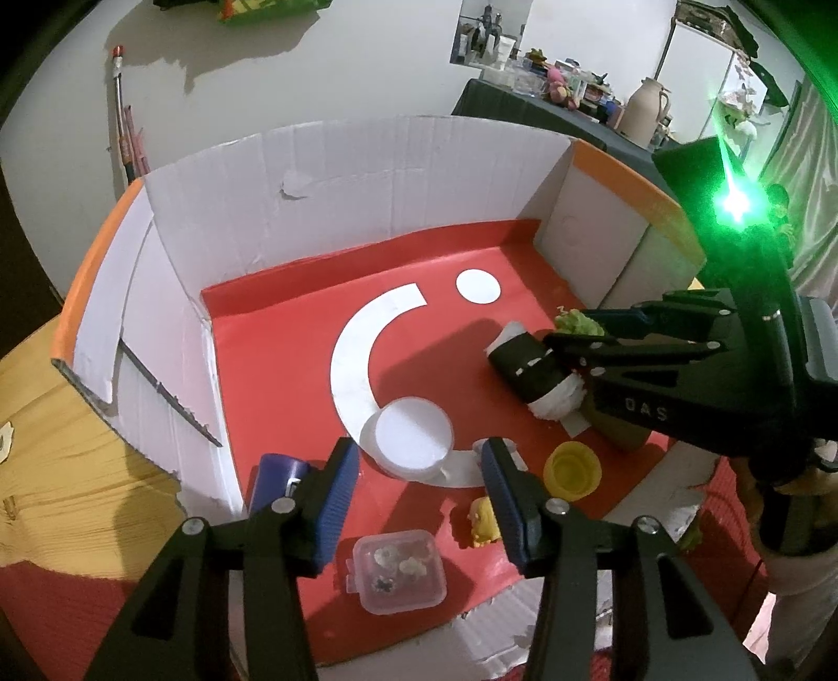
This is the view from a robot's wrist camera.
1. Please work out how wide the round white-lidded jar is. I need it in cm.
~3.8 centimetres
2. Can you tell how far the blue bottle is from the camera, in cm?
~10.9 centimetres
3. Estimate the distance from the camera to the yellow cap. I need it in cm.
~14.7 centimetres
